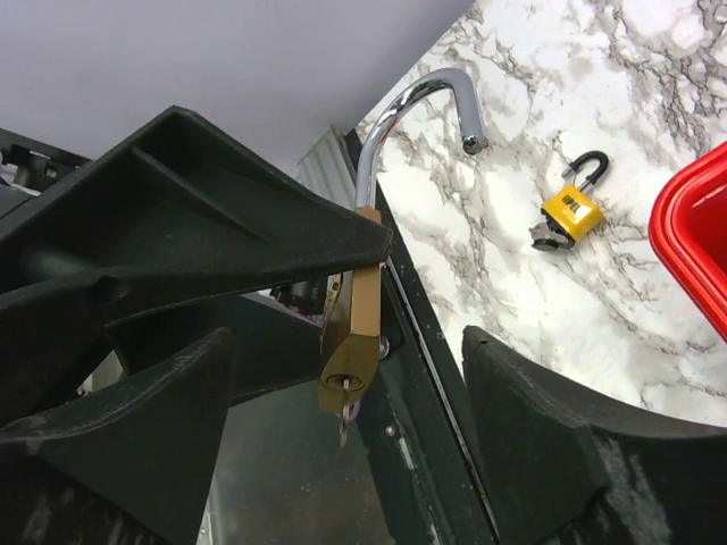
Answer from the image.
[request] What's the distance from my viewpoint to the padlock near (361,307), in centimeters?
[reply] 13 cm
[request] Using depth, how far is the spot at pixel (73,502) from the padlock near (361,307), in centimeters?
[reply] 8 cm
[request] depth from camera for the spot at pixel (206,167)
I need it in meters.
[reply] 0.14 m
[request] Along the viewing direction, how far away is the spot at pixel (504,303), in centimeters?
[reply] 47 cm
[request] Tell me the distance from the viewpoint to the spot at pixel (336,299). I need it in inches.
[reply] 6 in
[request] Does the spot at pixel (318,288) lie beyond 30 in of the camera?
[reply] Nope
